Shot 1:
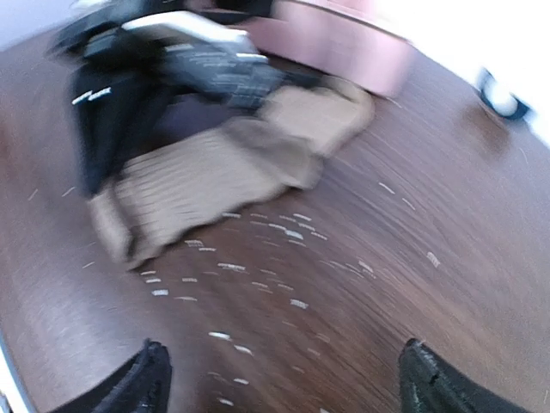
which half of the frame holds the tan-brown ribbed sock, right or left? Left
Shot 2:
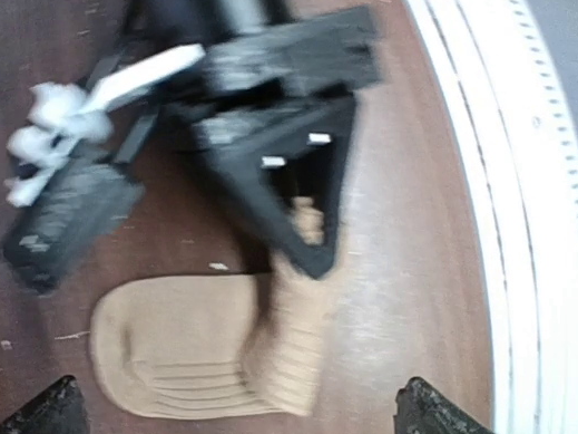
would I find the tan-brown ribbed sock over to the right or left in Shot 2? Left
